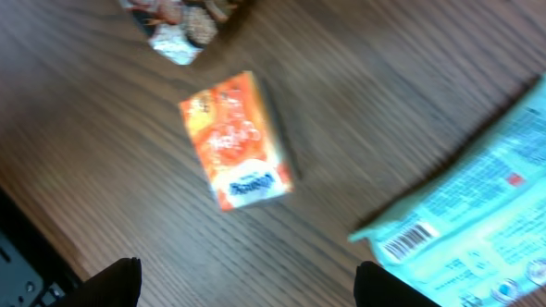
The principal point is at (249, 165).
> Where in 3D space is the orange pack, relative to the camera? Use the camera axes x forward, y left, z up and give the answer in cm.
(17.8, 1.1, 2.1)
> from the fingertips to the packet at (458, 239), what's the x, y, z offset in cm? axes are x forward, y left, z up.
(6.2, -11.1, -0.4)
